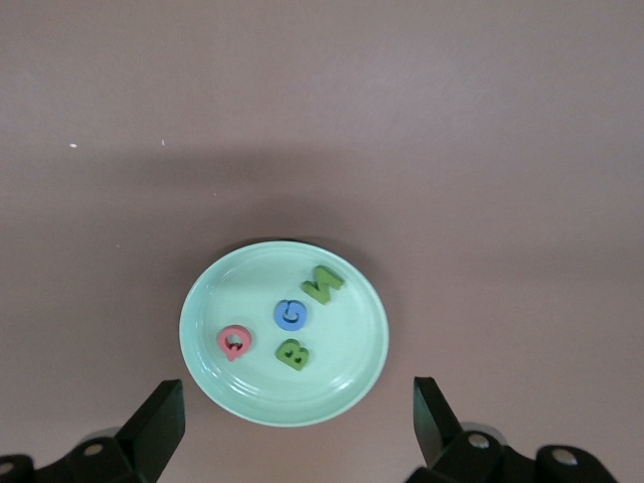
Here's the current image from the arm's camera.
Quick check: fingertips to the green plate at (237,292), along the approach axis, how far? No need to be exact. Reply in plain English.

It's 217 millimeters.

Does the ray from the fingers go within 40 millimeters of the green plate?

No

